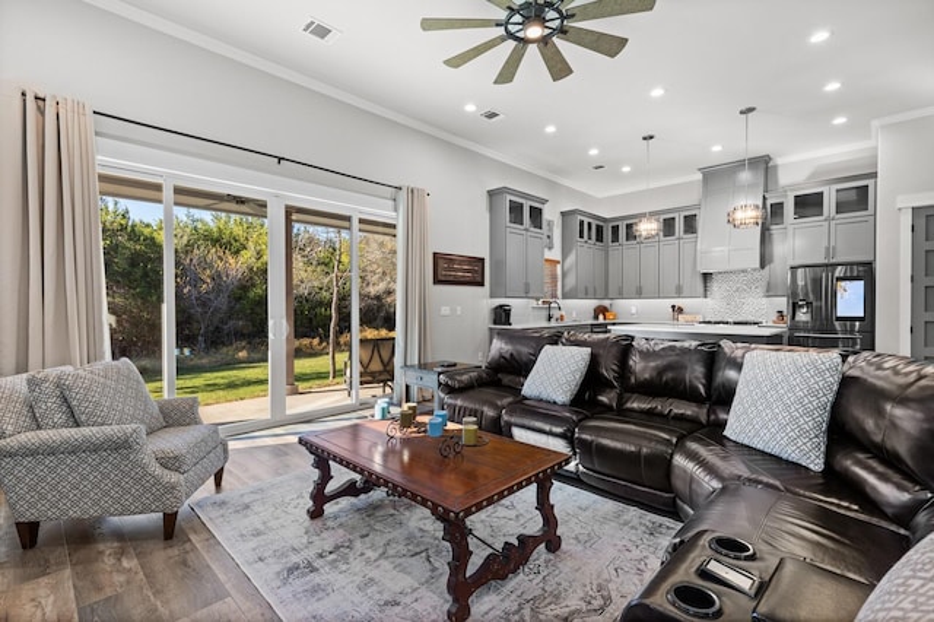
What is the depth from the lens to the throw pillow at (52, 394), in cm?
215.0
